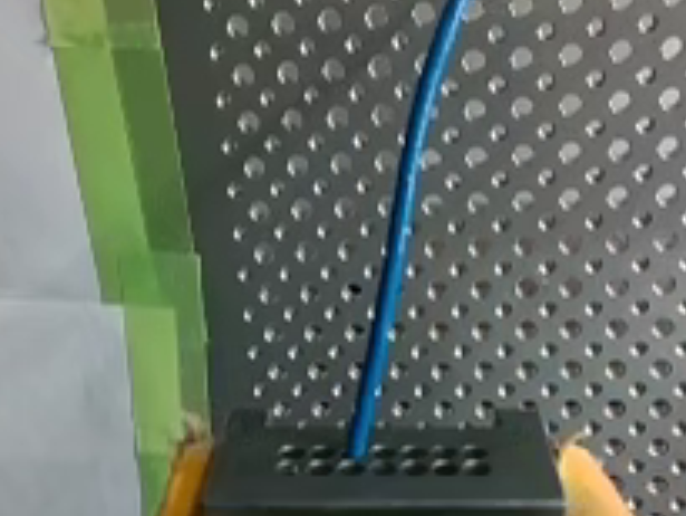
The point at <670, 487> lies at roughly 47 centimetres from the camera.
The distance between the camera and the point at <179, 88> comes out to 45 centimetres.
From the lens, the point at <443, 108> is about 44 centimetres away.
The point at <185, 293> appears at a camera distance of 48 centimetres.
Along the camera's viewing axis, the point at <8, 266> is 50 centimetres out.
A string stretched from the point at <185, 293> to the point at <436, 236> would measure 12 centimetres.
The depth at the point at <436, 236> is 45 centimetres.
